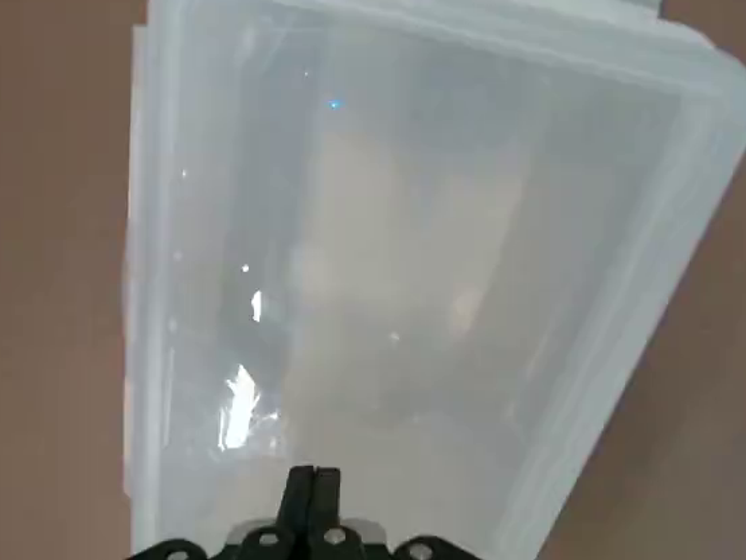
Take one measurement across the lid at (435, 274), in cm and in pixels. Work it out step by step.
True span ~ 28.8 cm
Opposite edges: (127, 263), (676, 283)
Span in pixels = sqrt((676 - 127)**2 + (283 - 263)**2) = 549 px
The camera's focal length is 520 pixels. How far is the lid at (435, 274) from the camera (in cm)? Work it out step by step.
Depth = focal length * true span / span in pixels = 520 * 28.8 / 549 = 27.3 cm
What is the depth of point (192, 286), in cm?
26.8
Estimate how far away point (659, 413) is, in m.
0.31
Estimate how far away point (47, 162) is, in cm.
25.9
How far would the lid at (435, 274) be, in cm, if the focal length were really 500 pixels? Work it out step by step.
Depth = focal length * true span / span in pixels = 500 * 28.8 / 549 = 26.2 cm
